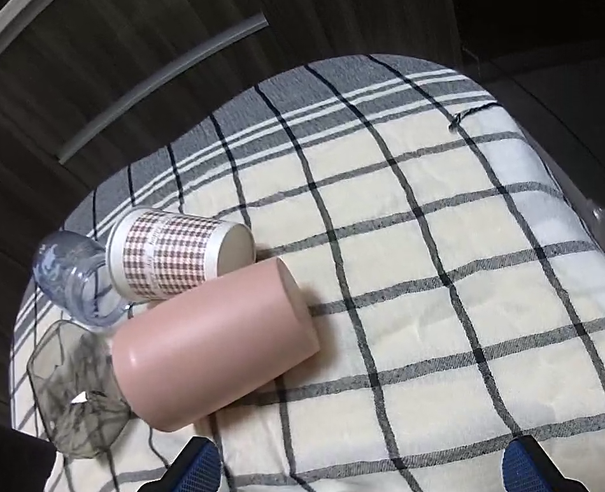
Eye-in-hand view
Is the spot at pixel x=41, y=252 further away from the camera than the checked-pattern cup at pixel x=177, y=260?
yes
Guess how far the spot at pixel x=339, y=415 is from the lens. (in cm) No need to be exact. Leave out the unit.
20
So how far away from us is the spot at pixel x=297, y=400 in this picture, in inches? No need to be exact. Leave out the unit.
8
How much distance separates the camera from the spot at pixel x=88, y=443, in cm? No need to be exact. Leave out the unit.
24
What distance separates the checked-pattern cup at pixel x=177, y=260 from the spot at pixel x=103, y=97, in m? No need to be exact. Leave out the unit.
0.75
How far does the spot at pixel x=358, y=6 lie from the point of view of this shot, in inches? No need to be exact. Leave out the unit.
30
